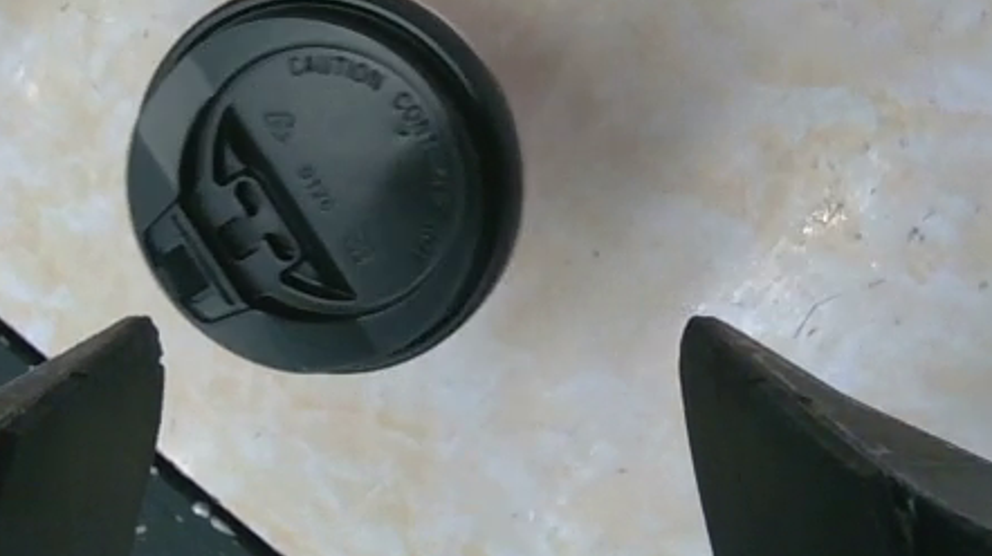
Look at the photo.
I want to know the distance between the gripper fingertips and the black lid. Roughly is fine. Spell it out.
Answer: Seven centimetres.
